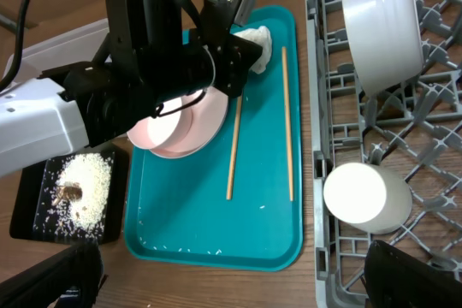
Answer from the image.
Question: If this photo were cropped to just its right half, would most of the dish rack at pixel (427, 129) survive the crop?
Answer: Yes.

Question: Which half of a mirrored copy of this photo contains the white cup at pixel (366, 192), right or left?
Answer: Left.

Question: Is the white cup's pixel x-coordinate less than half the image width?
Answer: No.

